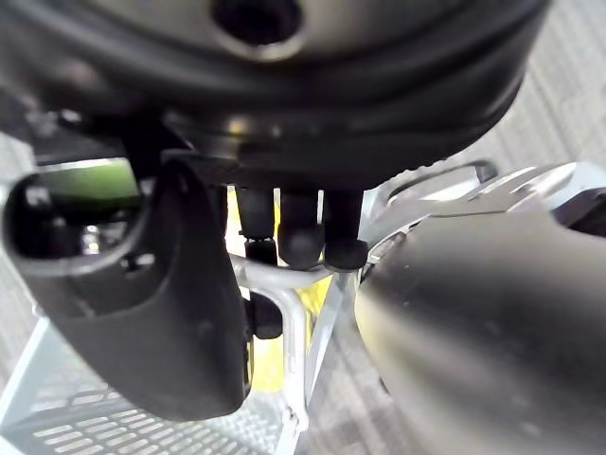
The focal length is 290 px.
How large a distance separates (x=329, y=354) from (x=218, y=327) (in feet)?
2.067

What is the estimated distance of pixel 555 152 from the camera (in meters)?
0.581

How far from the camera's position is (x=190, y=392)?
0.260ft

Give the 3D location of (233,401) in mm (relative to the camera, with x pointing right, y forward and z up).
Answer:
(-25, 95, -57)

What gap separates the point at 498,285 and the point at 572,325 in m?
0.040

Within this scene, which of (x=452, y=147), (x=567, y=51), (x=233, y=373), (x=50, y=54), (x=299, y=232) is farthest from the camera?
(x=567, y=51)

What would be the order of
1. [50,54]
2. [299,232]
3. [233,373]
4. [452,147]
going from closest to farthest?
[50,54] → [452,147] → [233,373] → [299,232]

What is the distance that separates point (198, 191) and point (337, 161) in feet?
0.103

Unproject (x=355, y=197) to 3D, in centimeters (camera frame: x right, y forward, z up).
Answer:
(1.9, 11.1, 1.3)

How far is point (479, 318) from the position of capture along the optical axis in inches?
5.98

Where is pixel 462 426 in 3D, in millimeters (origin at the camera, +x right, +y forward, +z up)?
(72, 132, -91)

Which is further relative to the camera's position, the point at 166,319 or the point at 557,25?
the point at 557,25

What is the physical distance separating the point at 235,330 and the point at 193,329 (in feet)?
0.064

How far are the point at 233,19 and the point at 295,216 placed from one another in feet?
0.251

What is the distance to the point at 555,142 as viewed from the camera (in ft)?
1.907

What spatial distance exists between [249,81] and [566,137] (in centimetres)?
77.9

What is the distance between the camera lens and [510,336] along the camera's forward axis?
136mm

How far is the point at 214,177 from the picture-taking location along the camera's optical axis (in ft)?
0.214

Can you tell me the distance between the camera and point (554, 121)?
58.1cm

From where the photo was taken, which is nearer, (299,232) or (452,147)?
(452,147)

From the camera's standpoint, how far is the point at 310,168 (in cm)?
6.3

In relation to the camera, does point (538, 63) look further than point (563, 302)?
Yes

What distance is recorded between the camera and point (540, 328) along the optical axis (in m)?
0.128
